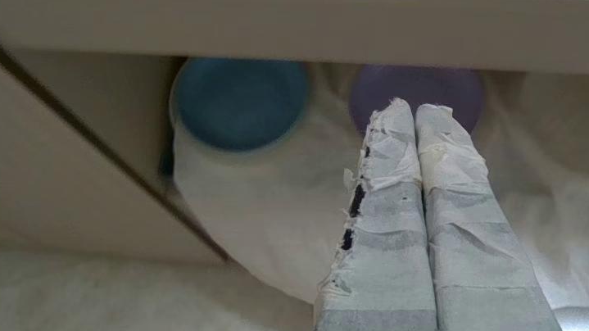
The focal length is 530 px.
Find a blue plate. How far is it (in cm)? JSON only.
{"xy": [242, 102], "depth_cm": 82.5}
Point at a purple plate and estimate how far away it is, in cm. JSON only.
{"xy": [418, 90], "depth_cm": 82.9}
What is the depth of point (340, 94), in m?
0.838
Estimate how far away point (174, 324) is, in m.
1.169
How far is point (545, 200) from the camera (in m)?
0.776
